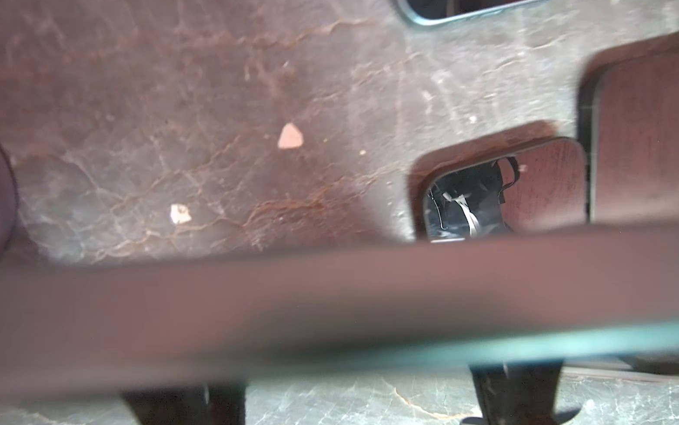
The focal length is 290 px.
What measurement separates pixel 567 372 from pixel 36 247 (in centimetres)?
24.5

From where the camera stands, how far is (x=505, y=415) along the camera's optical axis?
0.244 feet

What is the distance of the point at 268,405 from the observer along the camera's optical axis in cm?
13.8

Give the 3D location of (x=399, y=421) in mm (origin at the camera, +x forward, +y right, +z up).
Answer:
(149, 31, -99)

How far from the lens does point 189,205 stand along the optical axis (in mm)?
113

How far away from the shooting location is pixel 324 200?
0.117m

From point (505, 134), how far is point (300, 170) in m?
0.086

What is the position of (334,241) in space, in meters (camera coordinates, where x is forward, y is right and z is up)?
(0.122, -0.001, -0.011)

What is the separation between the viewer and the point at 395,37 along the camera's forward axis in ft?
0.342

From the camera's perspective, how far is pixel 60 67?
0.099 meters

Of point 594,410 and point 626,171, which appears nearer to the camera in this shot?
point 626,171

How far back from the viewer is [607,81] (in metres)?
0.107

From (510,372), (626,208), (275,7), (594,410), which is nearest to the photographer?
(510,372)

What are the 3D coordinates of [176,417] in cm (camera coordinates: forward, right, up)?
(7.5, -3.9, -4.6)

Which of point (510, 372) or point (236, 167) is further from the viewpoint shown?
point (236, 167)

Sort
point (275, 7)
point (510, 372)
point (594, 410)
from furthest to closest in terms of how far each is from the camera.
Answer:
point (594, 410)
point (275, 7)
point (510, 372)

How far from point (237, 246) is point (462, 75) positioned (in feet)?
0.352

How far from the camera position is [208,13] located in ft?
0.323

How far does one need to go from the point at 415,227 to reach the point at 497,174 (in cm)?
3.9

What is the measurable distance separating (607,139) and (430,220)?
0.269ft

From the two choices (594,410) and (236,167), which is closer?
(236,167)

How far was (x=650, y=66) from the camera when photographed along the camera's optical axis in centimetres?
10.7

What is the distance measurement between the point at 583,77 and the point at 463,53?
0.182 ft
